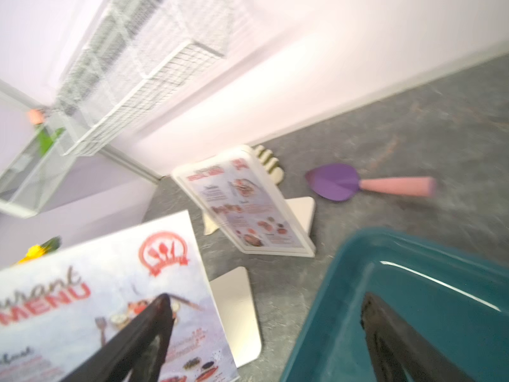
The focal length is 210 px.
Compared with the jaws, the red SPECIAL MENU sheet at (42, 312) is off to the left.
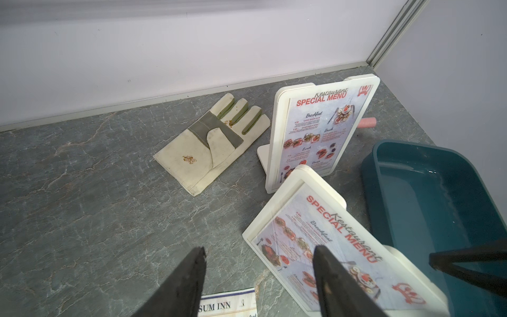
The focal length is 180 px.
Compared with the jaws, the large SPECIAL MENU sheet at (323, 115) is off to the right.
